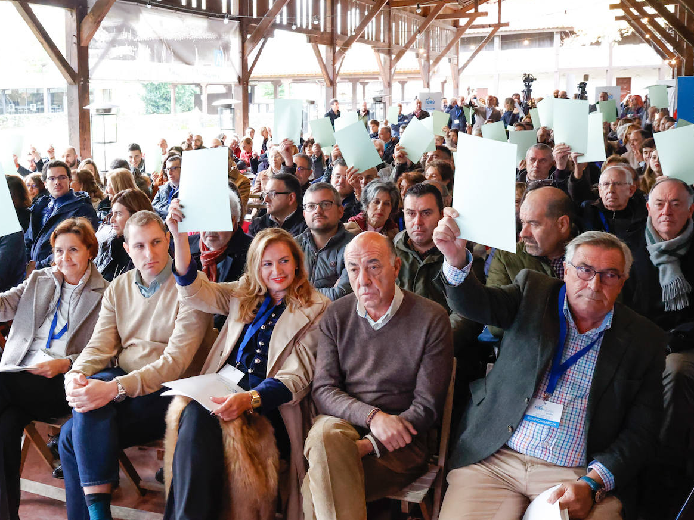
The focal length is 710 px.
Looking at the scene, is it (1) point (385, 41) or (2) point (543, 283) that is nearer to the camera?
(2) point (543, 283)

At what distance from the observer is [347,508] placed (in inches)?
85.6

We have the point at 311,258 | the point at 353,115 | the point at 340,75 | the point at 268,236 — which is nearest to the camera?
the point at 268,236

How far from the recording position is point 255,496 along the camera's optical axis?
2356 millimetres

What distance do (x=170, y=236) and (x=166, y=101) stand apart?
63.8 ft

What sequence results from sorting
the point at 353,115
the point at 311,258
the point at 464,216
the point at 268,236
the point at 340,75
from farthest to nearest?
1. the point at 340,75
2. the point at 353,115
3. the point at 311,258
4. the point at 268,236
5. the point at 464,216

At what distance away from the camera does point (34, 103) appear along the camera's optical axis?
37.8 feet

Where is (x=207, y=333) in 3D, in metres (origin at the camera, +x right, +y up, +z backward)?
(-0.58, -0.31, -2.97)

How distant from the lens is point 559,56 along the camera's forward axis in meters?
30.1

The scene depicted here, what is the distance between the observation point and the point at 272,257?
2.69m

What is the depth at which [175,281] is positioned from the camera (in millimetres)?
2847

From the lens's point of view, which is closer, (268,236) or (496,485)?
(496,485)

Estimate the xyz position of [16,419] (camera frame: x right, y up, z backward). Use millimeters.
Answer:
(-1278, -619, -2749)

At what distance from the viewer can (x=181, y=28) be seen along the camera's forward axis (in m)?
11.2

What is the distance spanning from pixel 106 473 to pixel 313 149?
6.03m

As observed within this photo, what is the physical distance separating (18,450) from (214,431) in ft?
2.92

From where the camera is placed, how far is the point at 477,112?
562 inches

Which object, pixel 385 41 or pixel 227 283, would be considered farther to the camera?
pixel 385 41

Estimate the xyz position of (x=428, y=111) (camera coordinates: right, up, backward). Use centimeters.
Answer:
(148, 270, -1289)

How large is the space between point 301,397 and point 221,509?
473 millimetres

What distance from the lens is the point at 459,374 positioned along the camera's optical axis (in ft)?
9.94

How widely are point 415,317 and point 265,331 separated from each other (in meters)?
0.61

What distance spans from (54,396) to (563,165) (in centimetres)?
364
